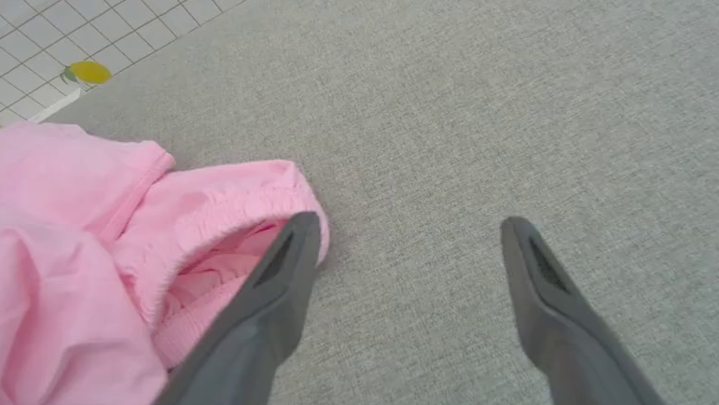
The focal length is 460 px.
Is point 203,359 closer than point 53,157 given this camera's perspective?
Yes

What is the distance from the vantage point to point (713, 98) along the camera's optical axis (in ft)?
0.582

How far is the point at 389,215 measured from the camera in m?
0.202

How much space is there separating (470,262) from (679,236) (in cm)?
7.5

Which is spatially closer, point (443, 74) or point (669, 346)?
point (669, 346)

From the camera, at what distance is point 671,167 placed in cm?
17.0

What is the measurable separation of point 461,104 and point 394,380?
0.127m

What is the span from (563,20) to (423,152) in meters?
0.102

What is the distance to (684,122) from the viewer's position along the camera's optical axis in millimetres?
176

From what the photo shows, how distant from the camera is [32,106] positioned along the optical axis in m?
0.892

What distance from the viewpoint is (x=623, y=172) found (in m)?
0.175

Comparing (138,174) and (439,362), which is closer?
(439,362)

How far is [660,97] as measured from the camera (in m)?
0.185

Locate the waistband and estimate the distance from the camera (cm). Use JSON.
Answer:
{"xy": [235, 216], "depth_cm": 18.0}

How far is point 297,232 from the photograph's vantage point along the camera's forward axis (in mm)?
101

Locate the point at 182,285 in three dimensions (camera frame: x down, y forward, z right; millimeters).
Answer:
(35, 204, -74)

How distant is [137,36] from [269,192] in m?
0.795

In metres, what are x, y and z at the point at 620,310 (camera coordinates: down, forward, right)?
(0.037, 0.154, 0.090)
